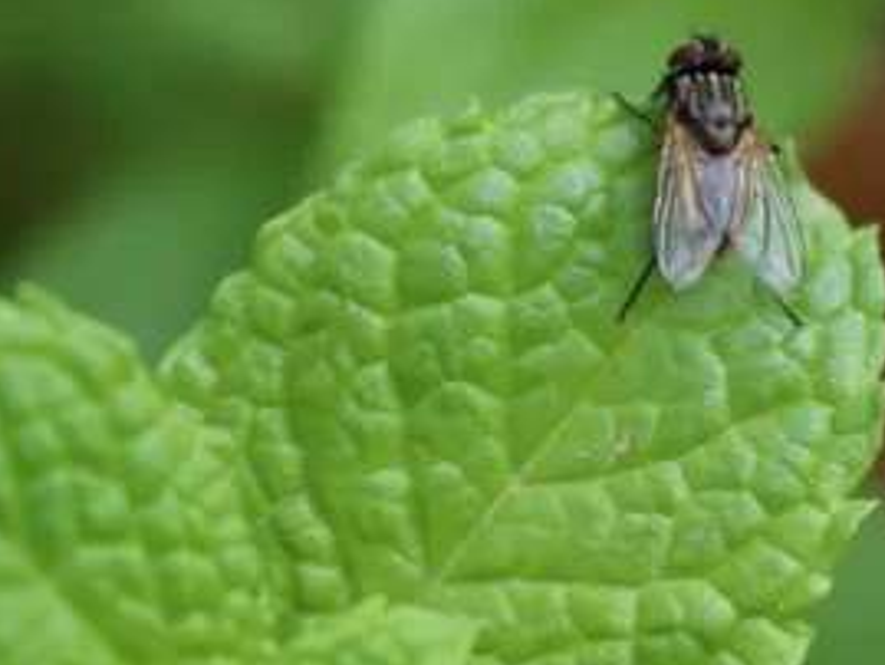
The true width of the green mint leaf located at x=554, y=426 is 1.8 centimeters.
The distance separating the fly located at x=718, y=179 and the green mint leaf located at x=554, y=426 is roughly 0.9 centimeters.
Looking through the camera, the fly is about 10.1 centimeters away.
